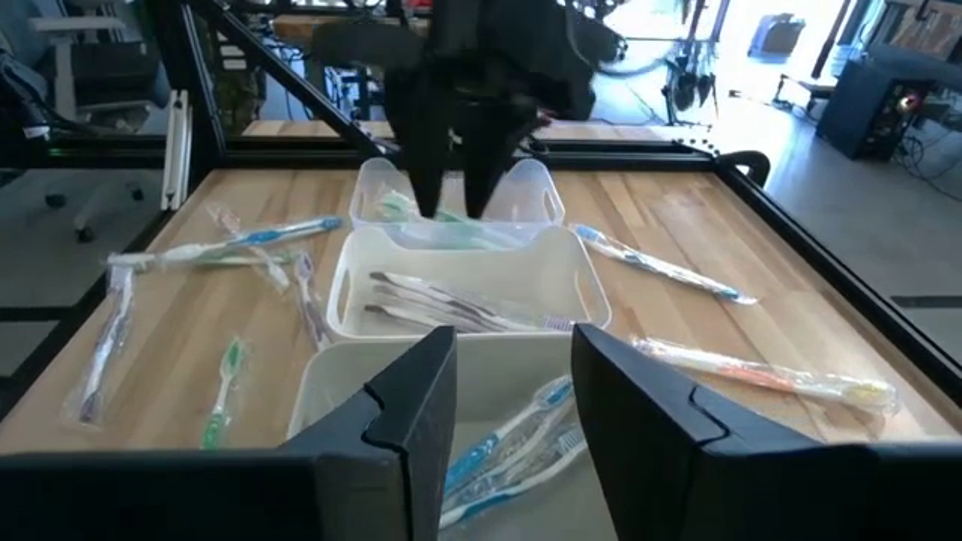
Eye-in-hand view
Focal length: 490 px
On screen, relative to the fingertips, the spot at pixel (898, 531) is lower.
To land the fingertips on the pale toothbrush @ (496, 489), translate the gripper 0.0 inches left, 6.6 inches down and 5.0 inches forward.
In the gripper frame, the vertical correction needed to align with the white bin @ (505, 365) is 4.7 inches down.
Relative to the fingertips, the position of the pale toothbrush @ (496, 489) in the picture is lower.
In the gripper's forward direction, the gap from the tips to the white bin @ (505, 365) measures 7.2 inches.
